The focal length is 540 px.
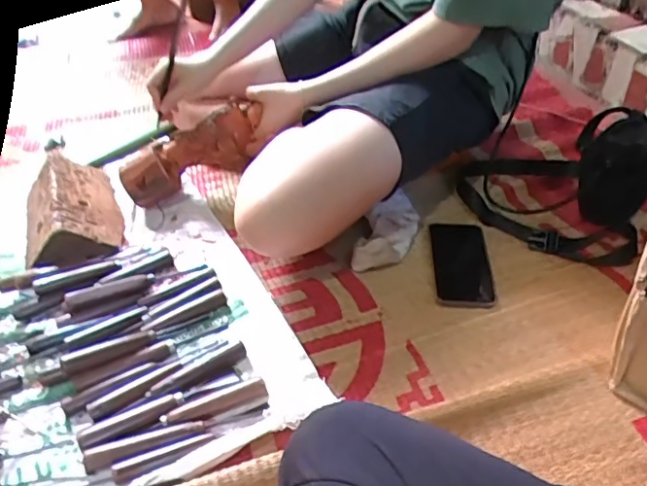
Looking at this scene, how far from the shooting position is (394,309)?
681 mm

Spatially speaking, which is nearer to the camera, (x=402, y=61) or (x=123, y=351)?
(x=123, y=351)

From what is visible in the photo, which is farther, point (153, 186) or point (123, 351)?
point (153, 186)

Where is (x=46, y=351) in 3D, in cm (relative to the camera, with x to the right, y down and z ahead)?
(-32.3, 12.6, 62.8)

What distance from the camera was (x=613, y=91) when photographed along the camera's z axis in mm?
1031

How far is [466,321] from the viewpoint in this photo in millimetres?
667

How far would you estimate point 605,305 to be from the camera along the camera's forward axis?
0.672 metres

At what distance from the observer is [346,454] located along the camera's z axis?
1.346 feet

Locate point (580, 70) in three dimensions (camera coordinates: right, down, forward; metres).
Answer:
(0.505, -0.339, 1.059)

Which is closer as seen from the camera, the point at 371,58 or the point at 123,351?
the point at 123,351

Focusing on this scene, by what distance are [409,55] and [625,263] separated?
1.304ft

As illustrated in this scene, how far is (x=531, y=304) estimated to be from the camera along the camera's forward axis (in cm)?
68.4

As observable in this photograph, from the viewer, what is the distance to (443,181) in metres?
0.871

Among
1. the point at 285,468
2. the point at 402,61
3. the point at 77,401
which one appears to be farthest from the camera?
the point at 402,61

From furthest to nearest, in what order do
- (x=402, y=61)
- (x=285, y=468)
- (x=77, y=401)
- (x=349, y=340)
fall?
(x=402, y=61), (x=349, y=340), (x=77, y=401), (x=285, y=468)

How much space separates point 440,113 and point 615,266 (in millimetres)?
310

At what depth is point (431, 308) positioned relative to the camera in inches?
26.85

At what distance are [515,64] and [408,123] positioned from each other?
207mm

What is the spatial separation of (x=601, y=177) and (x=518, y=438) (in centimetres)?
37.3

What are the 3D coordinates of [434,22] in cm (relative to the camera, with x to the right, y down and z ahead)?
(13.0, -25.7, 62.9)

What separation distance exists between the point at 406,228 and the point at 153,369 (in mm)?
381

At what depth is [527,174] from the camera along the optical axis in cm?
83.9

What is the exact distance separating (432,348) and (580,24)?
73.2 cm
